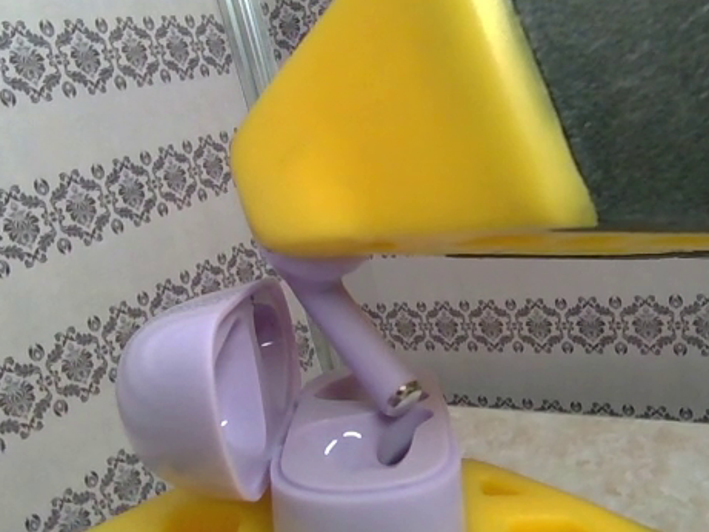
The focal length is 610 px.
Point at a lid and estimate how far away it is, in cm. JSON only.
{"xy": [208, 372], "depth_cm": 6.8}
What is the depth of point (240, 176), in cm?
7.3
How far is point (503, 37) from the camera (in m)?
0.054
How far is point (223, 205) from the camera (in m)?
0.726
